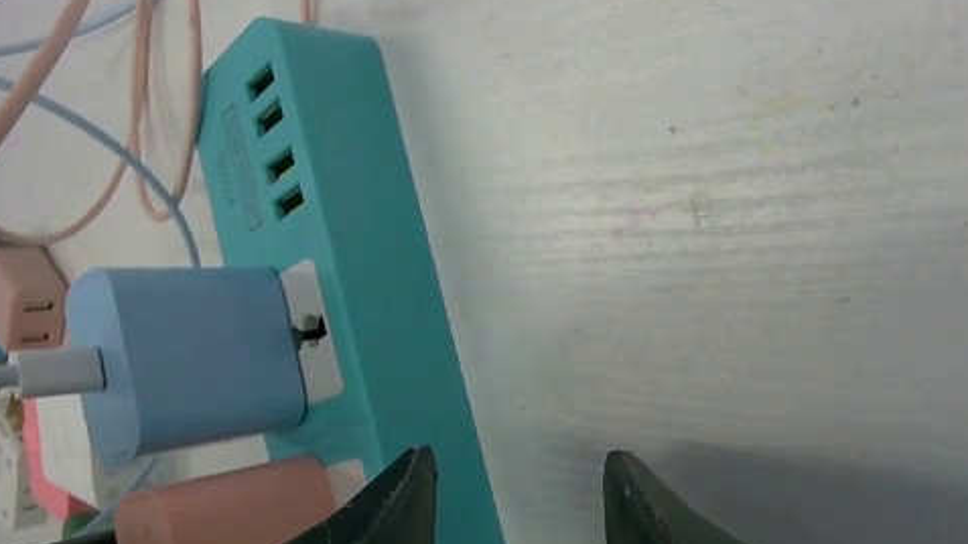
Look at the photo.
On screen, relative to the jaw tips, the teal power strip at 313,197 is higher.
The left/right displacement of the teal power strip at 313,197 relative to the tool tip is 4.9 centimetres to the left.
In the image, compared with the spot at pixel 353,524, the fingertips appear higher.
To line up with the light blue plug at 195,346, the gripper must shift left.
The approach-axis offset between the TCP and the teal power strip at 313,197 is 7.0 centimetres.
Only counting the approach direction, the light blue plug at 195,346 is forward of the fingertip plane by 3.7 centimetres.
